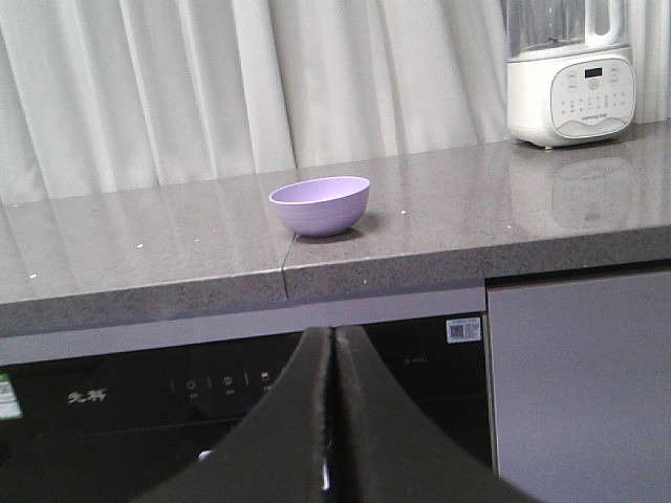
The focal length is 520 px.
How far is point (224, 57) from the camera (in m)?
1.139
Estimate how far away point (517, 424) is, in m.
0.650
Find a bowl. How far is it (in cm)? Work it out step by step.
Location: (320, 206)
Endpoints: (277, 212), (366, 202)
Size in the image = sqrt((366 - 277)**2 + (212 - 202)**2) = 90 px
True size ~ 11.1 cm
Depth = focal length * true size / size in the image = 520 * 11.1 / 90 = 64.1 cm
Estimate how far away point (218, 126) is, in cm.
117.4
